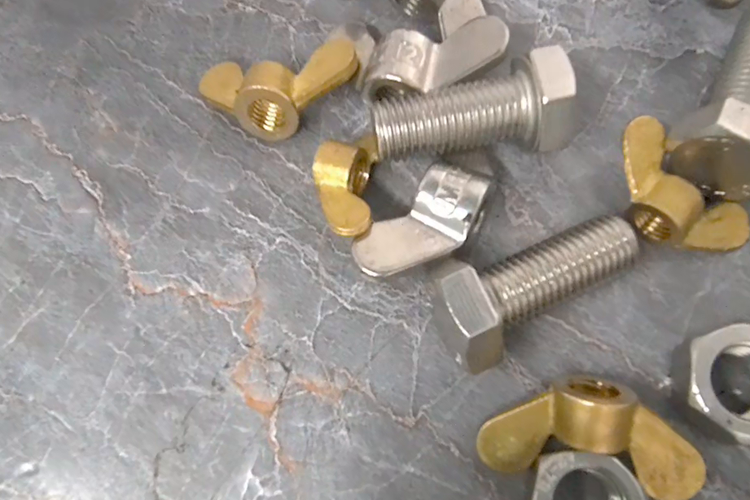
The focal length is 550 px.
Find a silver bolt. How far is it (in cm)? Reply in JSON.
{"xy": [525, 106], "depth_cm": 14.0}
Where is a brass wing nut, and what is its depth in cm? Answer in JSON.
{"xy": [585, 411], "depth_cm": 12.1}
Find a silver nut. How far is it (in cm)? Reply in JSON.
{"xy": [743, 401], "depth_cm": 13.4}
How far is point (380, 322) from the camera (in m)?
0.15
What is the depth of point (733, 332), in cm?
12.7
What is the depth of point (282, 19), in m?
0.18
